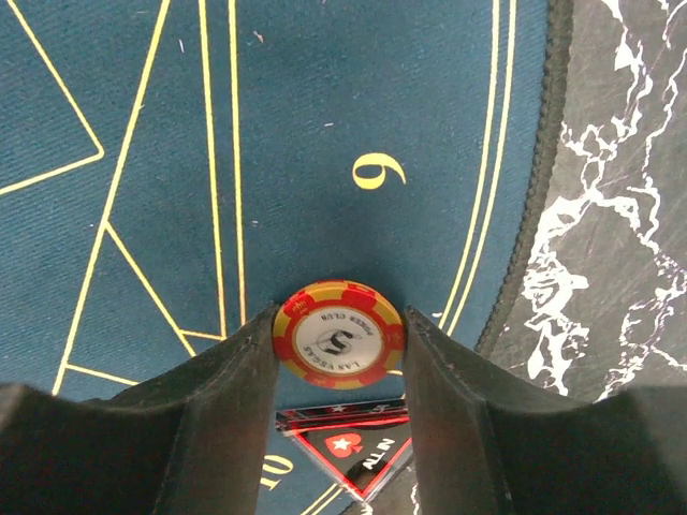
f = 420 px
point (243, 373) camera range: 9.3cm.
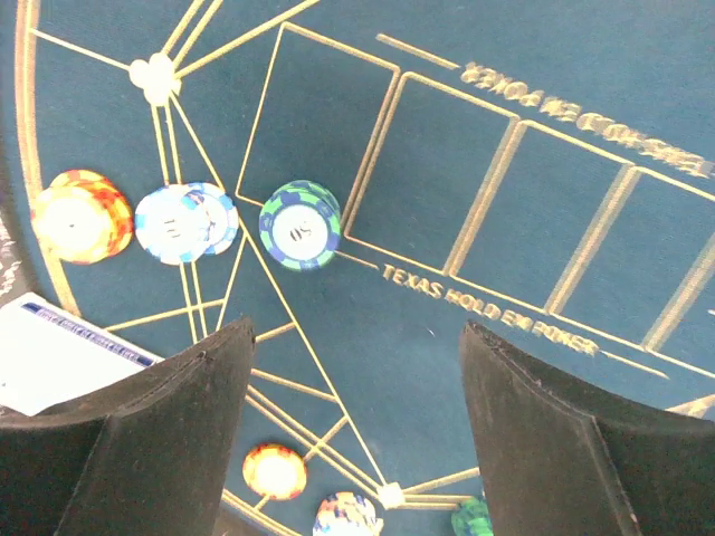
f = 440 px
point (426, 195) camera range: 23.1cm.
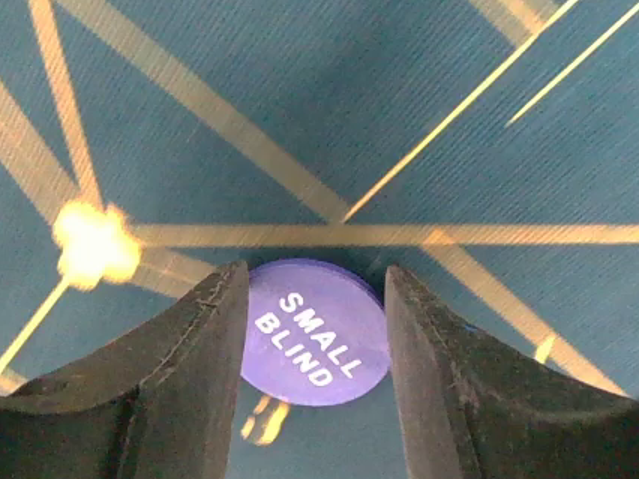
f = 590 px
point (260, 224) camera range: 14.9cm.
